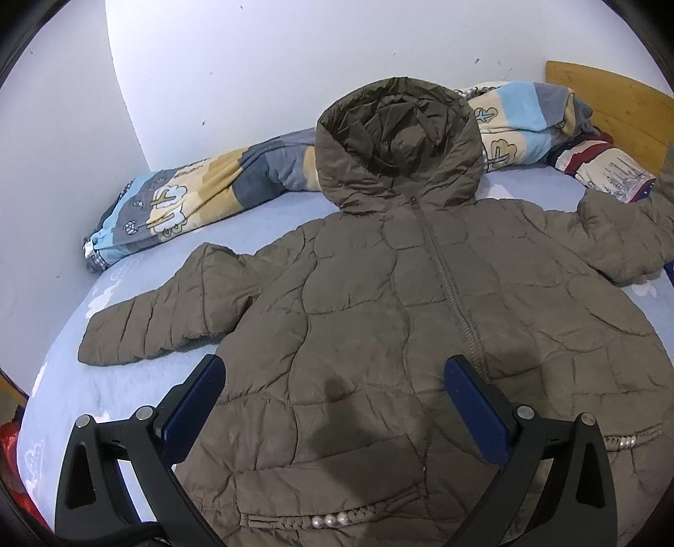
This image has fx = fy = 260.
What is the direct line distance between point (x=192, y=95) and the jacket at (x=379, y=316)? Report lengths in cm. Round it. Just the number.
109
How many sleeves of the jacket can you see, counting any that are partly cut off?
I can see two sleeves.
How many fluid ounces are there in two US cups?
16 US fluid ounces
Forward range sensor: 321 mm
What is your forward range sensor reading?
My forward range sensor reads 321 mm.
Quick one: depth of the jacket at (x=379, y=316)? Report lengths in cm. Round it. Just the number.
24
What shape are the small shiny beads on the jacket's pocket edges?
Round
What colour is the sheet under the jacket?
The sheet is light blue.
